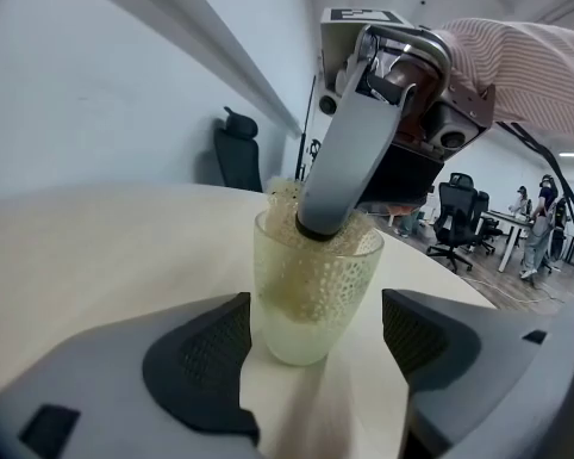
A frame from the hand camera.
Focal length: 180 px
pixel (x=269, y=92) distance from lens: 1.34m
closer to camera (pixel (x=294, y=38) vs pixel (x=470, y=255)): pixel (x=294, y=38)
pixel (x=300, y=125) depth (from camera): 2.61m
